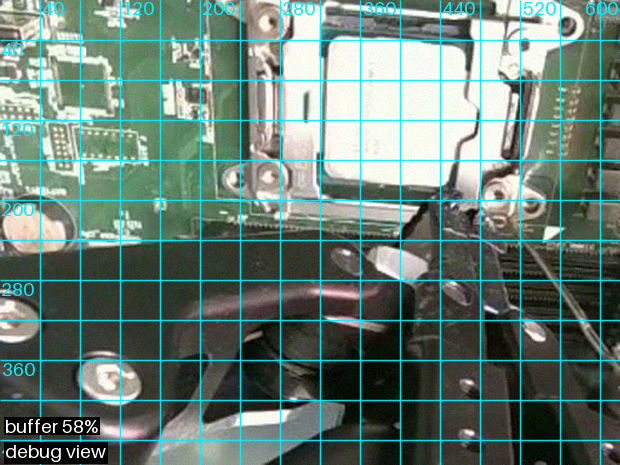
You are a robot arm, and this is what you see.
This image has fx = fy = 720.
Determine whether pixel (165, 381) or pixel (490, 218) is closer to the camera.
For pixel (165, 381) versus pixel (490, 218), closer to the camera is pixel (165, 381).
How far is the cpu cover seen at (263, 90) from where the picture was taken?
The z-distance from the camera to the cpu cover seen at (263, 90) is 0.210 metres.
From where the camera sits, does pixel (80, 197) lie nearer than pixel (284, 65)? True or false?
false
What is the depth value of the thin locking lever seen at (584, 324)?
The estimated depth of the thin locking lever seen at (584, 324) from the camera is 0.227 metres.
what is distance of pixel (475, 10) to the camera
Along the camera's viewing axis, pixel (475, 10) is 0.197 metres out.
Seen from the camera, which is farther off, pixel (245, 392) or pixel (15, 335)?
Comparing how far pixel (245, 392) and pixel (15, 335) are from the camera, the farther is pixel (245, 392).
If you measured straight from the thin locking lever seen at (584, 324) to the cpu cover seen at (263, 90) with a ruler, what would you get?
Straight-line distance, the thin locking lever seen at (584, 324) to the cpu cover seen at (263, 90): 0.127 metres.
